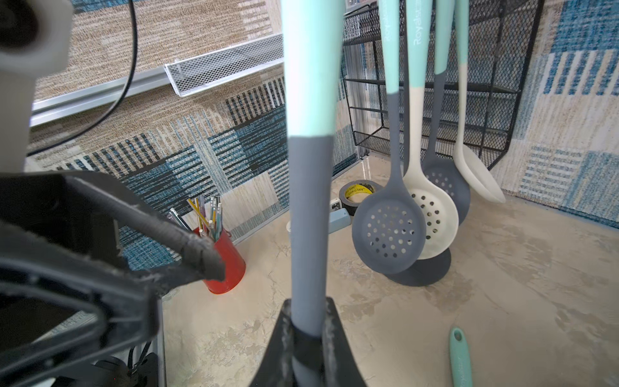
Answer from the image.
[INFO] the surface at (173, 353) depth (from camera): 39.8 cm
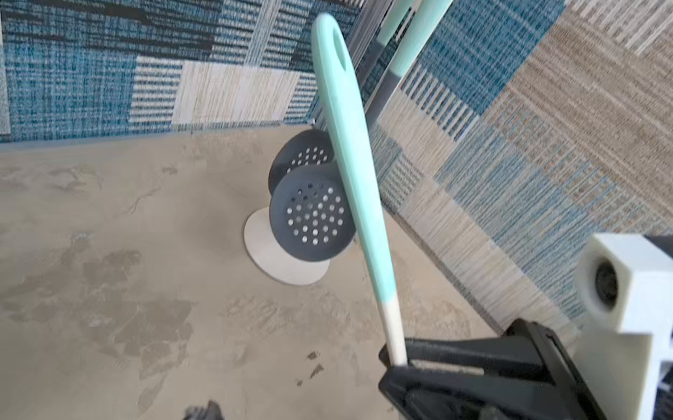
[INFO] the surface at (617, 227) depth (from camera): 54.8 cm
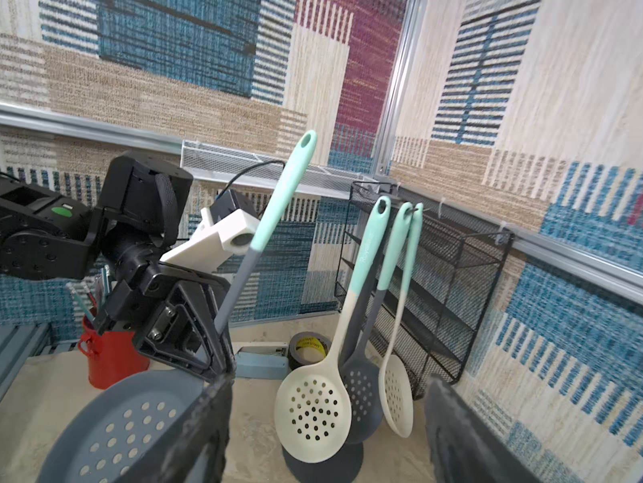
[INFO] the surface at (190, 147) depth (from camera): 53.8 cm
